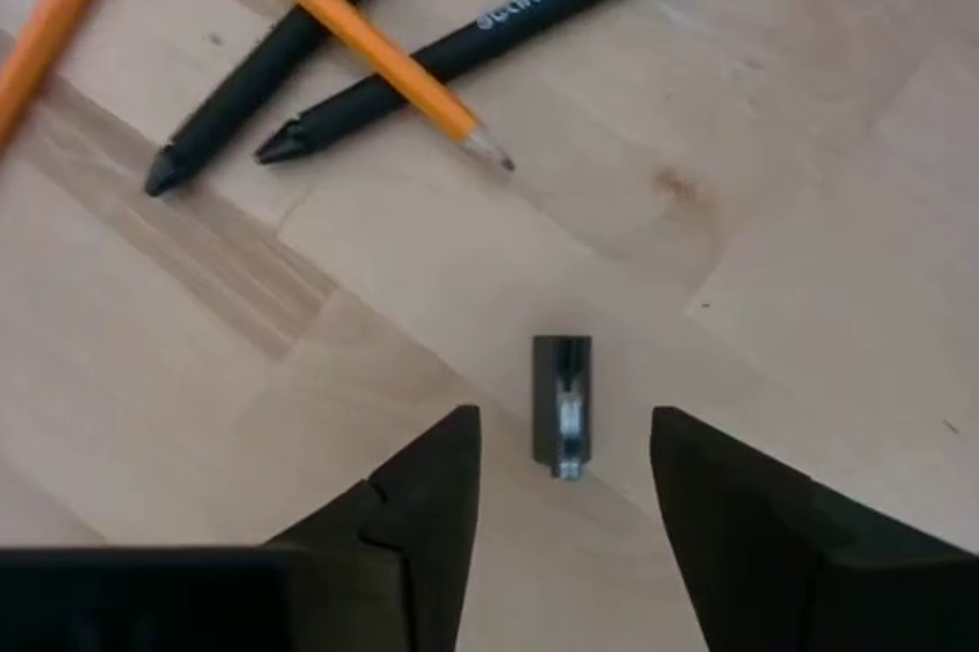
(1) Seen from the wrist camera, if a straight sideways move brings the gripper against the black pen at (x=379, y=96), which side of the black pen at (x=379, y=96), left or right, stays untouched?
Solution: left
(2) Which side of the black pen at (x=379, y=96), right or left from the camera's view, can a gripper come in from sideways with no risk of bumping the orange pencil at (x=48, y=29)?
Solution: right
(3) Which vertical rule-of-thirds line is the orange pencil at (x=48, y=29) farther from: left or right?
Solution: right
